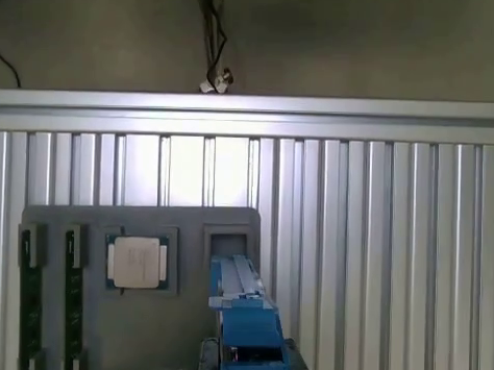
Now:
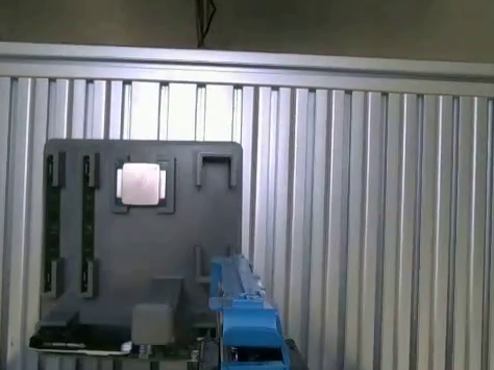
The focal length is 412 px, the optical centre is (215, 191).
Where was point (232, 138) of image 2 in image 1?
[248, 201]
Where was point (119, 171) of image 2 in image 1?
[110, 247]
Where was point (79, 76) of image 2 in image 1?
[63, 129]
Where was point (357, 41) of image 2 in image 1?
[380, 51]
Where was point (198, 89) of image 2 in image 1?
[206, 141]
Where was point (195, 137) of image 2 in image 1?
[203, 200]
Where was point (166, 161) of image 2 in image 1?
[167, 233]
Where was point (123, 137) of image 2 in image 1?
[116, 201]
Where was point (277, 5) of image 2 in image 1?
[293, 15]
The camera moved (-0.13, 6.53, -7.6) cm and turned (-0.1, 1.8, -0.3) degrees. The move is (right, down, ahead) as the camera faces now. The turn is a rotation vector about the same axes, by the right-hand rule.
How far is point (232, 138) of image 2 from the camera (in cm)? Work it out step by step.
In image 1: (248, 201)
Lens distortion: small
With the camera's turn undone = (248, 201) rotated by (0.1, -1.8, 0.3) degrees = (235, 200)
Shift in y = 200 - 138 = 62 px
Pixels from centre = 200 - 191 = 9 px
Depth = (focal length * move down - pixels from centre * move ahead) / shift = (412 * 6.53 - 9 * (-7.6)) / 62 = (2690.36 - (-68.4)) / 62 = 2758.76 / 62 = 44.5 cm
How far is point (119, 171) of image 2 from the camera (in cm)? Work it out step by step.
In image 1: (110, 247)
Lens distortion: small
With the camera's turn undone = (110, 247) rotated by (0.1, -1.8, 0.3) degrees = (96, 246)
Shift in y = 246 - 171 = 75 px
Pixels from centre = 246 - 191 = 55 px
Depth = (focal length * move down - pixels from centre * move ahead) / shift = (412 * 6.53 - 55 * (-7.6)) / 75 = (2690.36 - (-418)) / 75 = 3108.36 / 75 = 41.4 cm
